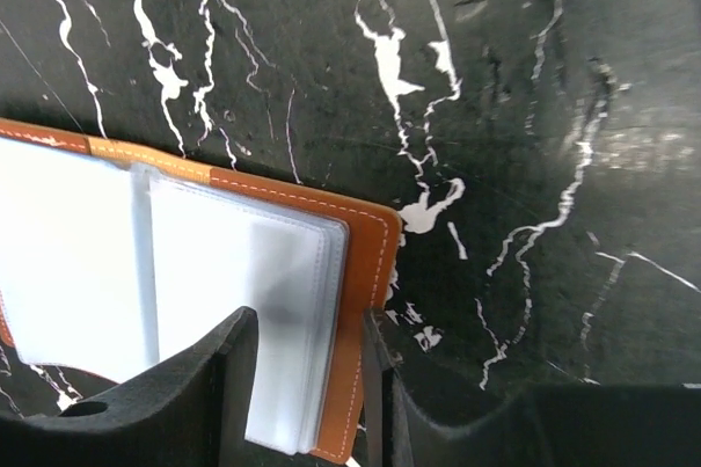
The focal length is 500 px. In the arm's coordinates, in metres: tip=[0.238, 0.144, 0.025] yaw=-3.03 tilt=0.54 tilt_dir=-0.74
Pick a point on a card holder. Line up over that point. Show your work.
Card holder: at (87, 235)
Spot straight below the gripper: (309, 311)
Error right in the image ≈ -0.078 m
Error up in the image ≈ 0.015 m
Image right, in the arm's axes = (cos(yaw), sin(yaw)) = (cos(-3.03), sin(-3.03)) = (-0.994, -0.111)
Image up, in the arm's axes = (-sin(yaw), cos(yaw)) = (0.111, -0.994)
Move = error right · image right + error up · image up = -0.078 · (-0.994, -0.111) + 0.015 · (0.111, -0.994) = (0.079, -0.006) m
New position = tip + move = (0.238, 0.144) + (0.079, -0.006) = (0.317, 0.138) m
Distance to move = √(0.079² + (-0.006)²) = 0.079 m
Lined up to begin with (within 0.02 m)? 0.079 ≥ 0.02, so no
